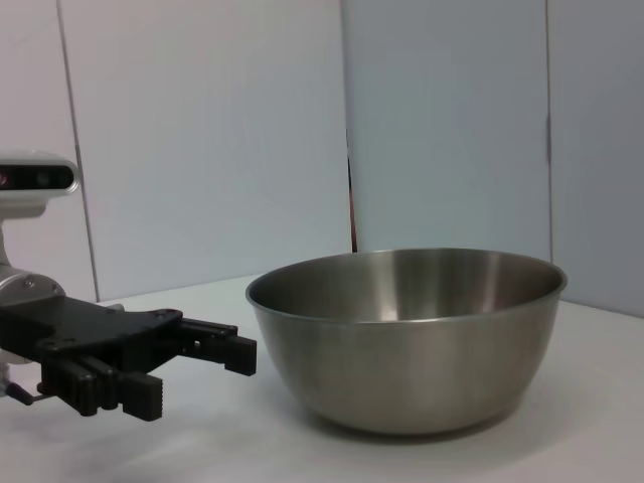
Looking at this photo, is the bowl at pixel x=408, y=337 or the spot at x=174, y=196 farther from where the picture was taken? the spot at x=174, y=196
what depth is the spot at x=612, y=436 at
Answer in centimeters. 37.4 centimeters
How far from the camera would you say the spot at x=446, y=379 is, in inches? 13.6 inches
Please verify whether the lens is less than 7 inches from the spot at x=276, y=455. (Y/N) N
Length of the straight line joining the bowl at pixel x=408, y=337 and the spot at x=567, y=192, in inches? 15.3 inches
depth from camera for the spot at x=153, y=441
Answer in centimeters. 40.6 centimeters
